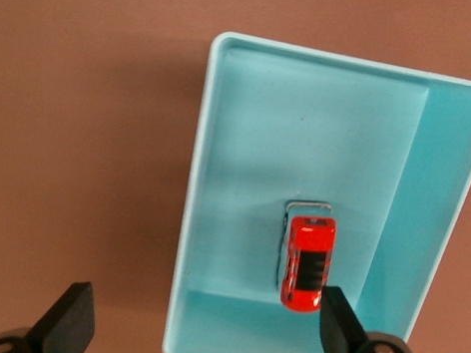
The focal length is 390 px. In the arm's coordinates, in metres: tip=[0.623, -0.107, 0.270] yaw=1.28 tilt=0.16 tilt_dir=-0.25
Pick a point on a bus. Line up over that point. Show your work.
Bus: pixel (308, 263)
Going straight down, the gripper lands at: (221, 144)
Error right in the picture ≈ 0.090 m
Error up in the picture ≈ -0.118 m
Picture right, in the arm's axes = (cos(yaw), sin(yaw)) = (cos(1.28), sin(1.28)) = (0.287, 0.958)
Picture up, in the arm's axes = (-sin(yaw), cos(yaw)) = (-0.958, 0.287)
Move = error right · picture right + error up · picture up = 0.090 · (0.287, 0.958) + (-0.118) · (-0.958, 0.287) = (0.139, 0.052) m
New position = tip + move = (0.623, -0.107) + (0.139, 0.052) = (0.762, -0.055) m
Distance to move = √(0.139² + 0.052²) = 0.148 m
Lined up to begin with (within 0.02 m)? 0.148 ≥ 0.02, so no
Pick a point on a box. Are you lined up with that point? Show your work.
Box: pixel (438, 197)
Going straight down, the gripper lands at: (221, 144)
Error right in the picture ≈ 0.207 m
Error up in the picture ≈ -0.039 m
Picture right, in the arm's axes = (cos(yaw), sin(yaw)) = (cos(1.28), sin(1.28)) = (0.287, 0.958)
Picture up, in the arm's axes = (-sin(yaw), cos(yaw)) = (-0.958, 0.287)
Move = error right · picture right + error up · picture up = 0.207 · (0.287, 0.958) + (-0.039) · (-0.958, 0.287) = (0.097, 0.187) m
New position = tip + move = (0.623, -0.107) + (0.097, 0.187) = (0.720, 0.080) m
Distance to move = √(0.097² + 0.187²) = 0.211 m
Lined up (within 0.02 m)? 0.211 ≥ 0.02, so no
